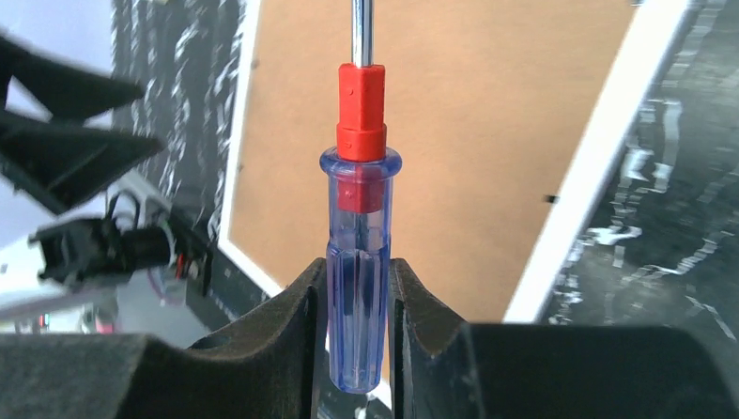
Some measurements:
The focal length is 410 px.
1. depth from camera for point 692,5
Somewhere near 176 mm.
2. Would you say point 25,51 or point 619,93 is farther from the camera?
The more distant is point 25,51.
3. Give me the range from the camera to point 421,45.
That's 265 mm.
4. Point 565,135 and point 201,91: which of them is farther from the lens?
Farther: point 201,91
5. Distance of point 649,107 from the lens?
Looks like 192 mm.
